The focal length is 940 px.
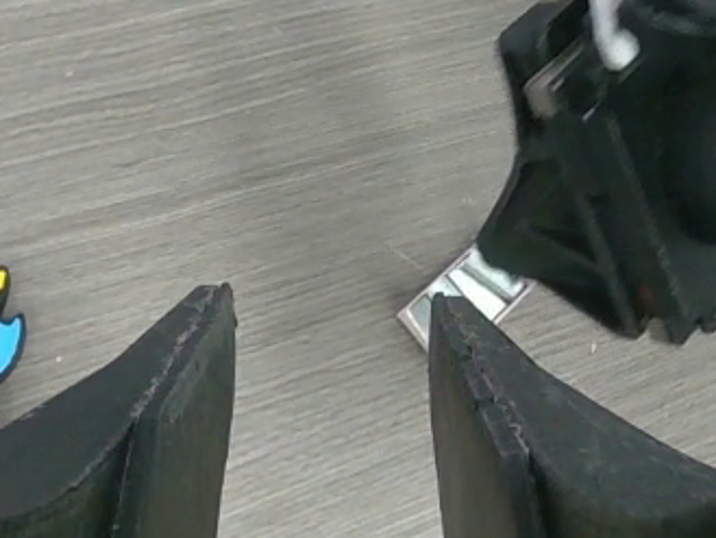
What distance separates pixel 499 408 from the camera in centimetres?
9.4

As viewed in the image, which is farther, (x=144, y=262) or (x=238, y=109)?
(x=238, y=109)

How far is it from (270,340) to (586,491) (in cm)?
31.1

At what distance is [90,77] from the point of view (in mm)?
382

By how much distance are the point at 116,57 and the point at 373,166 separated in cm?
11.9

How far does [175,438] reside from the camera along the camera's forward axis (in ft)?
0.319

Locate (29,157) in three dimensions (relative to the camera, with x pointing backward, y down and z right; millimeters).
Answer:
(-366, -44, -130)

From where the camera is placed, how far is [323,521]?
0.366 metres

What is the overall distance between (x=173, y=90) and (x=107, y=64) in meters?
0.029

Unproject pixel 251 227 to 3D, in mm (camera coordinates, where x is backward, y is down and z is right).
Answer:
(-386, -18, -44)

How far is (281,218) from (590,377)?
0.495 ft

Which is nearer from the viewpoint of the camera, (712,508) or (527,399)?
(712,508)

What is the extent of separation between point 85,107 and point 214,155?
0.182 ft

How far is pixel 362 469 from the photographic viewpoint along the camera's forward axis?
14.77 inches

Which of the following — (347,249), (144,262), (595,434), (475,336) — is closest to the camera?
(595,434)

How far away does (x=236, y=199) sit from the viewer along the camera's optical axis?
1.271 ft

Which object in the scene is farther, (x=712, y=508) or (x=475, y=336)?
(x=475, y=336)

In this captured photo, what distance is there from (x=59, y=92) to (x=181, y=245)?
0.080m

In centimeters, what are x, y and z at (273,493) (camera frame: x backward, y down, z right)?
(-36.2, 8.4, -3.2)

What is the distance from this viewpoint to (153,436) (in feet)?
0.289

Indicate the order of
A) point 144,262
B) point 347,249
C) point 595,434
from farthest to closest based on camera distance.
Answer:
point 347,249 > point 144,262 > point 595,434

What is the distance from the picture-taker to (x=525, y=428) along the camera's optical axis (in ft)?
0.292

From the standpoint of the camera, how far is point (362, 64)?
42.1 centimetres
